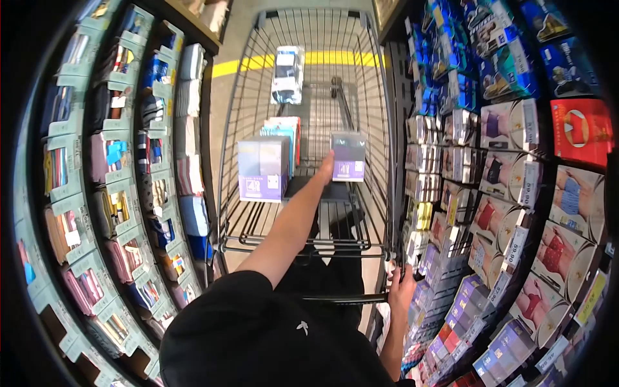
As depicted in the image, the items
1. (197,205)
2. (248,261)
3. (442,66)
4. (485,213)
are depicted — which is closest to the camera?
(248,261)

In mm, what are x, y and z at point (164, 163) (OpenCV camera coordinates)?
(-778, -169, 779)

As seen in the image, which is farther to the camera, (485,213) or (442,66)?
(442,66)

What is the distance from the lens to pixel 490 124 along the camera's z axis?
0.385 meters

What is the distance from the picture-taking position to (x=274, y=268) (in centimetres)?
26.9

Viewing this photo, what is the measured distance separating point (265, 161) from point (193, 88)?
100.0 centimetres

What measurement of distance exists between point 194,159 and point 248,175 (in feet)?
2.719

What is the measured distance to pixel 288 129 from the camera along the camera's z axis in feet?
2.172

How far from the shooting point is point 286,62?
0.642m

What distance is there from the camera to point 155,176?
2.359 feet

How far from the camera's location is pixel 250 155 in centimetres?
45.6

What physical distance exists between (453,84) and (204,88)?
1.414 m

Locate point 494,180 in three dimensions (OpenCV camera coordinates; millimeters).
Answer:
(531, -51, 413)

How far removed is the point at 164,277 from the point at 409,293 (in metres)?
1.091

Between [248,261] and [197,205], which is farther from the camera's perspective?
[197,205]

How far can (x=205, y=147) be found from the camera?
3.697 feet

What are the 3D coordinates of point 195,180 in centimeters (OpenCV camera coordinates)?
(-77.0, -10.8, 108.4)

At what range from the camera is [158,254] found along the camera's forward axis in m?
0.735

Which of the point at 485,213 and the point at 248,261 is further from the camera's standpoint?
the point at 485,213

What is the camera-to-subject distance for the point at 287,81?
679 millimetres

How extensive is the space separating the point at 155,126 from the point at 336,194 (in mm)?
928

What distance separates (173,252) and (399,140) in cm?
144.8

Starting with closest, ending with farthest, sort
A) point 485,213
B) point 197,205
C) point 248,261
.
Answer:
1. point 248,261
2. point 485,213
3. point 197,205
